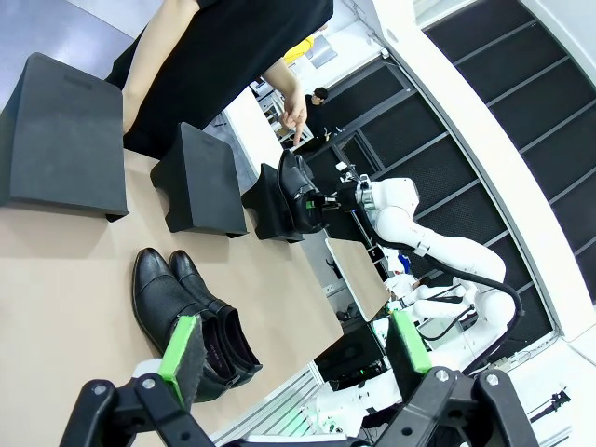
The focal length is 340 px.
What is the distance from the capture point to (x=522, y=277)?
139.74 inches

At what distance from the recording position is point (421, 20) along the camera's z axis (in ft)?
13.159

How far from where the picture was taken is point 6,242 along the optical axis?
0.324 meters

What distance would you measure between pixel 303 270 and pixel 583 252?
12.706 ft

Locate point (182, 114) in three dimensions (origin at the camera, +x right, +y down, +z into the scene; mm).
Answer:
(-294, -294, 801)

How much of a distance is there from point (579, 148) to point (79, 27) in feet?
17.428

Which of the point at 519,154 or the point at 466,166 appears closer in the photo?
the point at 519,154

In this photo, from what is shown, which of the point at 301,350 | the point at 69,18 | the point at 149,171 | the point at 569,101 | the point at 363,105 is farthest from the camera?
the point at 363,105

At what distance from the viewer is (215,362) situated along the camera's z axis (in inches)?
19.15

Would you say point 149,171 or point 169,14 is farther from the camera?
point 149,171

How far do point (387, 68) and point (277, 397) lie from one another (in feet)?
15.983

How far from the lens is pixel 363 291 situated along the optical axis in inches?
87.81

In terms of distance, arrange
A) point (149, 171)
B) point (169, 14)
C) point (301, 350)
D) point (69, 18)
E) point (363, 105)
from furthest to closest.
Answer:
1. point (363, 105)
2. point (69, 18)
3. point (301, 350)
4. point (149, 171)
5. point (169, 14)

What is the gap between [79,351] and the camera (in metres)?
0.357

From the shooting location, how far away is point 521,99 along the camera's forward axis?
3.423m

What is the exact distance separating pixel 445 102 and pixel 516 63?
119.6 centimetres

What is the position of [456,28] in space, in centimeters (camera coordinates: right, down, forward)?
(225.0, -282.7, 381.0)

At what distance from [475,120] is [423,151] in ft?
2.818

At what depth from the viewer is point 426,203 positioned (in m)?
4.320

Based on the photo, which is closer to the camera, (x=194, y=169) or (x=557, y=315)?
(x=194, y=169)

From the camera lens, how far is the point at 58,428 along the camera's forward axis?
0.267 meters

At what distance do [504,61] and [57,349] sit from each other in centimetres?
498.7

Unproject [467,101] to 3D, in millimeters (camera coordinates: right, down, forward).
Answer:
(2234, -1671, 3824)
